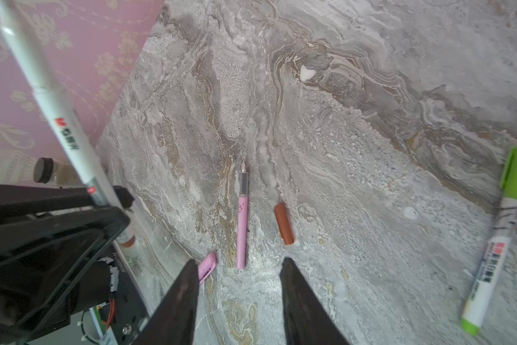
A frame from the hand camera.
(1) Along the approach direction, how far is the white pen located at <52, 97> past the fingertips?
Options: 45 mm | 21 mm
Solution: 21 mm
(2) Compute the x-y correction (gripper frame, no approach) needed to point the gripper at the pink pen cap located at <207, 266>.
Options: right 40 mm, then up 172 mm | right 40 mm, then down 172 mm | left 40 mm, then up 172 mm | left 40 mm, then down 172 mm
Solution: left 40 mm, then down 172 mm
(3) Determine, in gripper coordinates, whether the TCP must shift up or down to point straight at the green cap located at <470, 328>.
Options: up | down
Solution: down
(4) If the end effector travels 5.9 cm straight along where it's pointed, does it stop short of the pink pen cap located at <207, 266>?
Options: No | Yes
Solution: Yes
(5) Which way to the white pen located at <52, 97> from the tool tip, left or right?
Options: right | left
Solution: left
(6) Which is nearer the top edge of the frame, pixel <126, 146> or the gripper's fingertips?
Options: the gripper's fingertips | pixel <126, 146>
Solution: pixel <126, 146>
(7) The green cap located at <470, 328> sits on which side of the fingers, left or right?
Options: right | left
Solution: right
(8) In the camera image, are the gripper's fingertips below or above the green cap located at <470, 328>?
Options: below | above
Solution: above
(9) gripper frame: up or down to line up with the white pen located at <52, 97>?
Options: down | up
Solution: up
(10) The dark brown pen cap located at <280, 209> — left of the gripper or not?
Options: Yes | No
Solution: No
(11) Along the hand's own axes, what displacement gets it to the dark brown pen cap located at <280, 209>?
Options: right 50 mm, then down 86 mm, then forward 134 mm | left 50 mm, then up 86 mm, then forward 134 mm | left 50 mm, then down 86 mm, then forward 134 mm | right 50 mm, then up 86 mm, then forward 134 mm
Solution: right 50 mm, then down 86 mm, then forward 134 mm
